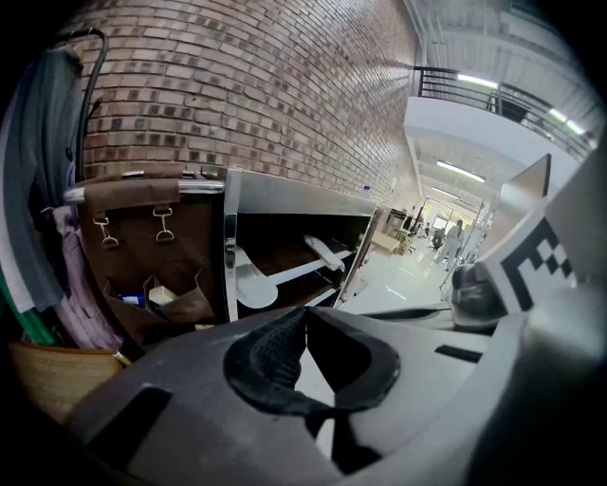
<question>Depth of the surface at [202, 220] from the viewer? [cm] Roughly is fine.</question>
<answer>23 cm</answer>
<question>What depth does the camera see the surface at [391, 222] at? [cm] Roughly is fine.</question>
<answer>322 cm</answer>
<question>How distant is the surface at [187, 219] from the surface at [326, 123]? [cm] Roughly is fine.</question>
<answer>110 cm</answer>
<question>Between the surface at [402, 164] and the surface at [202, 220], what's the distance? [cm] Roughly is fine.</question>
<answer>347 cm</answer>
